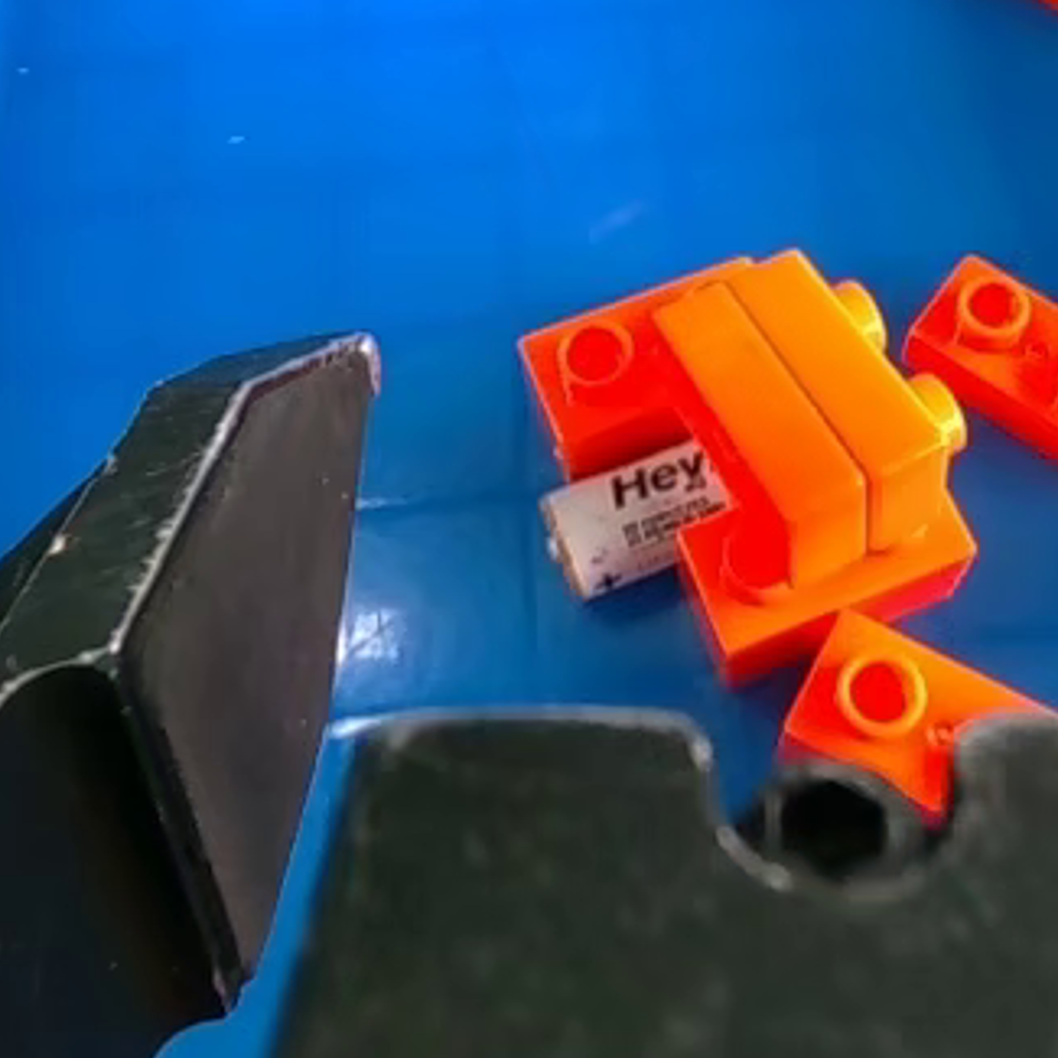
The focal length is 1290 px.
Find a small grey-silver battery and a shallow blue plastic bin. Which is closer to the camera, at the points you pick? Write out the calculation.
Small grey-silver battery: at (633, 519), depth: about 15.5 cm
Shallow blue plastic bin: at (141, 96), depth: about 20.3 cm
Comparison: 15.5 < 20.3
Closer: small grey-silver battery
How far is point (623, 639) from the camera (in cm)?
16.0
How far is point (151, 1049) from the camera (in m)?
0.06
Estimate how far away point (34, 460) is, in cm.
17.3
